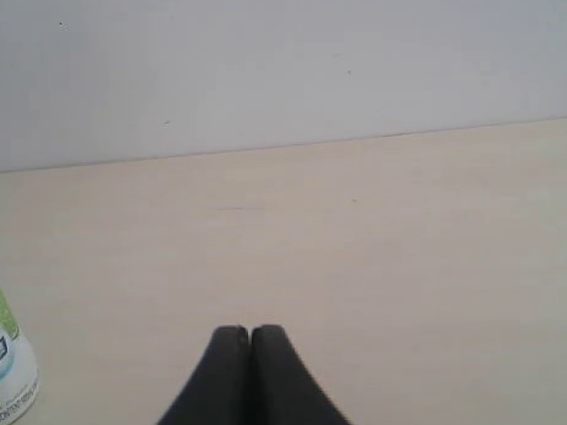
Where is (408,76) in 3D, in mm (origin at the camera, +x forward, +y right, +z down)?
(691, 141, -154)

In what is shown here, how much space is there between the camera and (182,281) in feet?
1.622

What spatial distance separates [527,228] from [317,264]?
187 mm

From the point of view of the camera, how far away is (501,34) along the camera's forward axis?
2.210ft

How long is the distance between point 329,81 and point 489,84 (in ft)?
0.601

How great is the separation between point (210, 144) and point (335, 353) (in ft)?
1.222

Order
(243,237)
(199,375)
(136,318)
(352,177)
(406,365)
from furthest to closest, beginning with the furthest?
(352,177) → (243,237) → (136,318) → (406,365) → (199,375)

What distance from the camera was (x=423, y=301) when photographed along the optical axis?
458 millimetres

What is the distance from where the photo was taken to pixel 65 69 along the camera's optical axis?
654 millimetres

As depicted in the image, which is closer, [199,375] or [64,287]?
[199,375]

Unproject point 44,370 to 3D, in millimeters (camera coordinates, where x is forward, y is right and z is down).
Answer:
(412, -165, 110)

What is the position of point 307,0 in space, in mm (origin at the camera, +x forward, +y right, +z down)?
(635, 25, -223)

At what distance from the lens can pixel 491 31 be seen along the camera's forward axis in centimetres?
67.0

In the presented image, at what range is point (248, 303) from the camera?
0.465m

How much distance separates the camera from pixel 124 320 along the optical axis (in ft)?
1.492

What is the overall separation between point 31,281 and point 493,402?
36.9 centimetres

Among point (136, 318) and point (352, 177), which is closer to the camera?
point (136, 318)

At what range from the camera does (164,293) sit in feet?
1.578

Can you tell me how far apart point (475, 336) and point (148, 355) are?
8.88 inches

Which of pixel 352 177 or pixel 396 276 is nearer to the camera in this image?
pixel 396 276

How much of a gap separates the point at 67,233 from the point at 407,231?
319mm

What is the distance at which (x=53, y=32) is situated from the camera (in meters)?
0.631

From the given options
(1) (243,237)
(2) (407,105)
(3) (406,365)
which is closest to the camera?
(3) (406,365)
